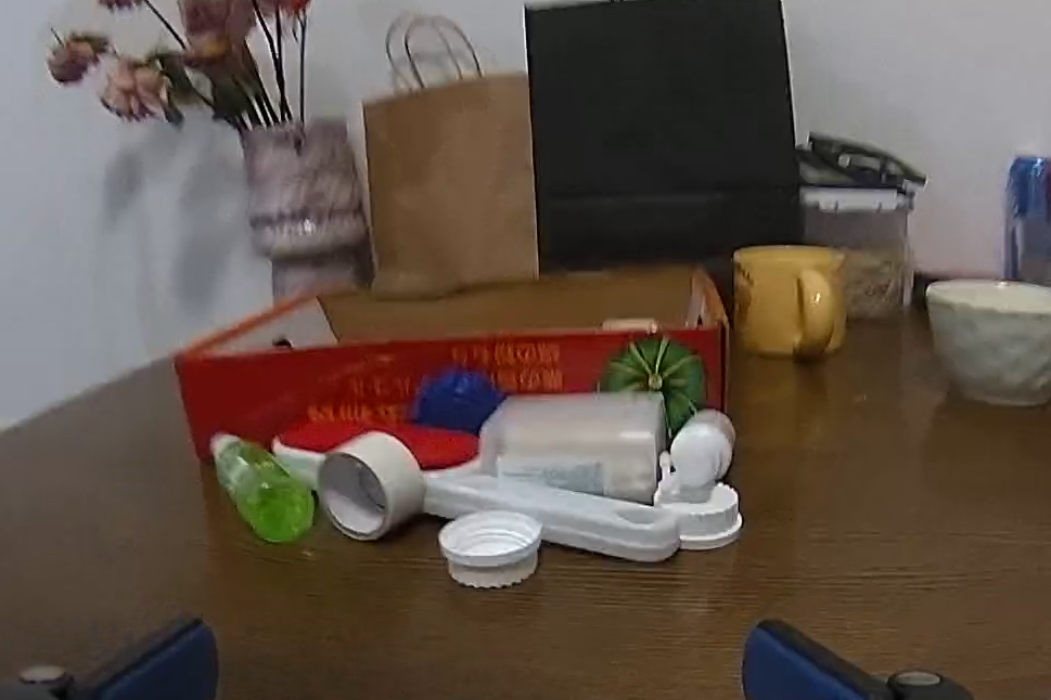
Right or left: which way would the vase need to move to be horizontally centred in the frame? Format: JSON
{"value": "right"}
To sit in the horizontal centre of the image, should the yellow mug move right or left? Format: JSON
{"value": "left"}
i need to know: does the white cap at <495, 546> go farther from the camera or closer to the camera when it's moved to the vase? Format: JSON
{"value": "farther"}
